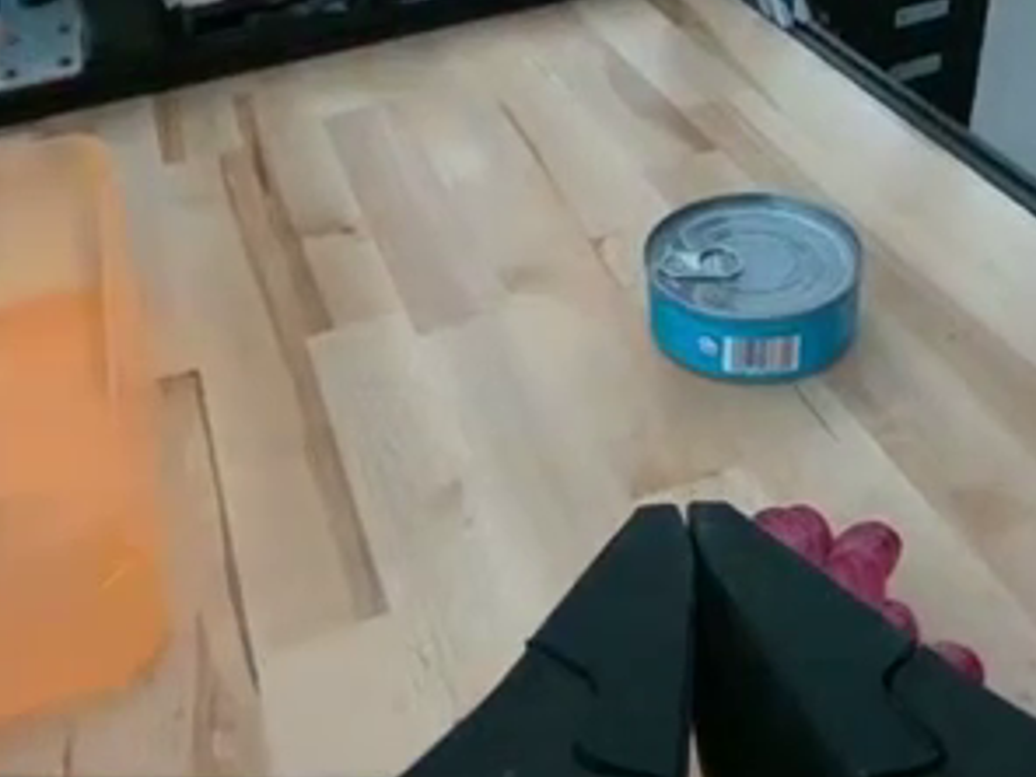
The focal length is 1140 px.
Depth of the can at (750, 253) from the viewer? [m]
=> 0.445m.
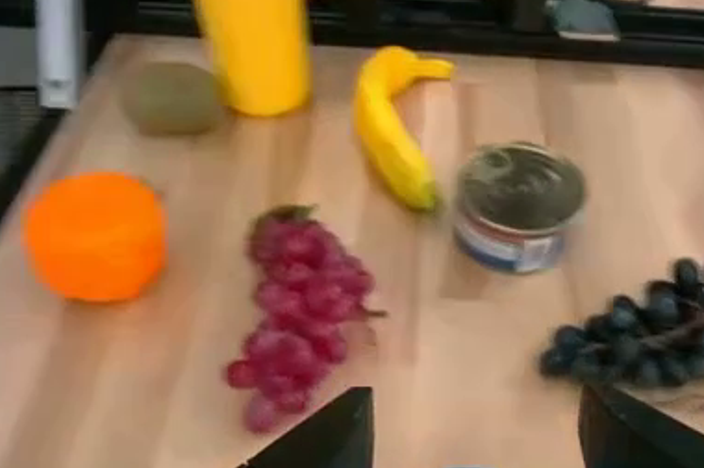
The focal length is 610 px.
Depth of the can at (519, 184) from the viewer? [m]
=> 0.388m.
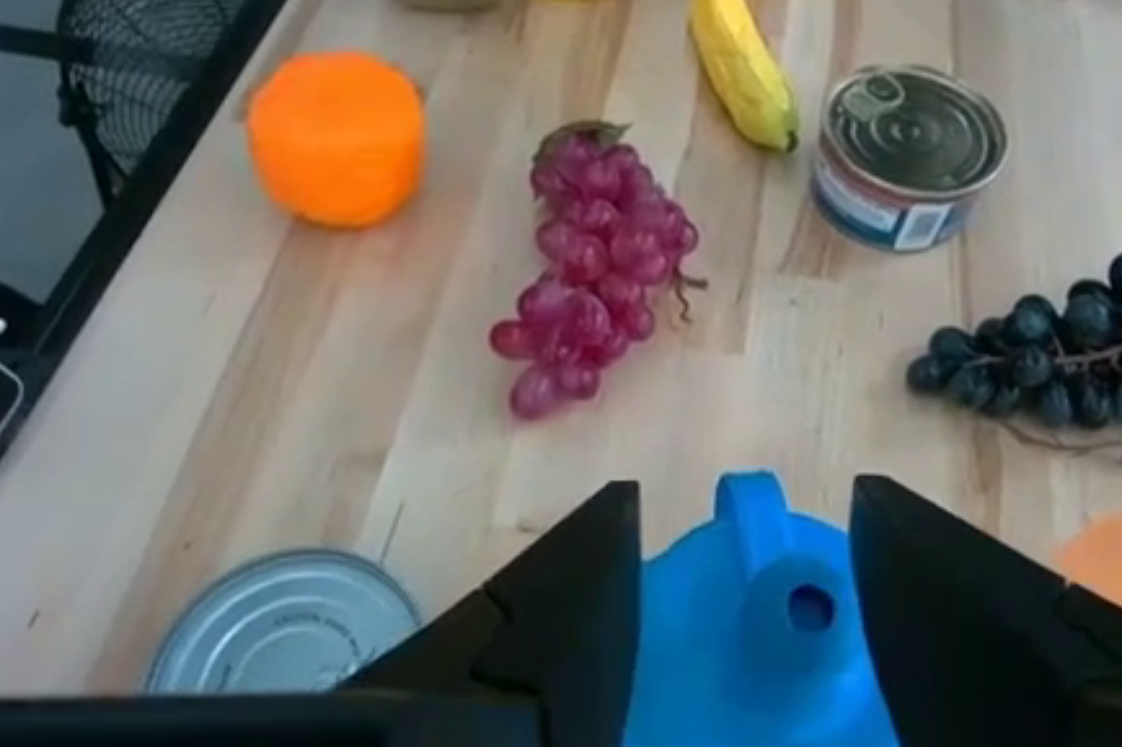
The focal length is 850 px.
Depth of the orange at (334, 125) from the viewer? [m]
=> 0.342m.
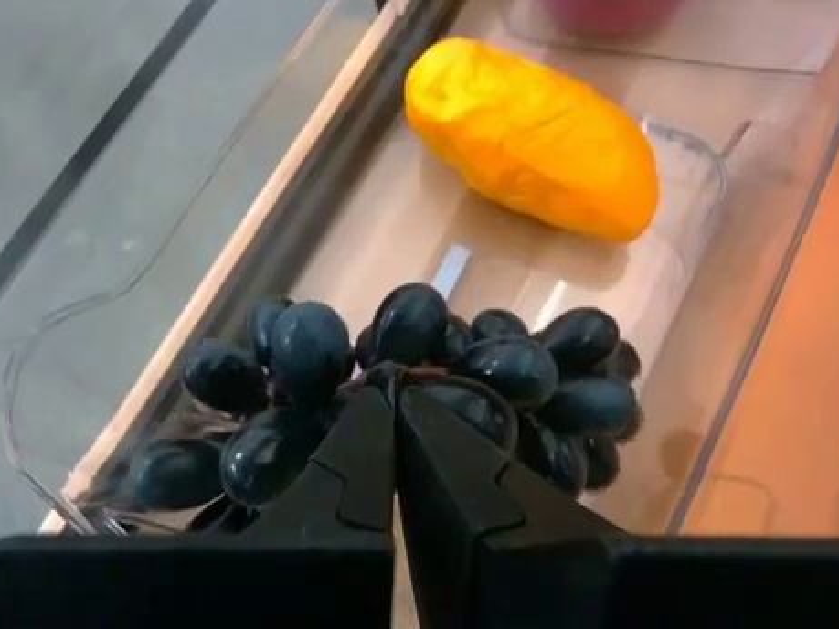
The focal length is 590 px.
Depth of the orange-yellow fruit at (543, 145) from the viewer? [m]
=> 0.217m.
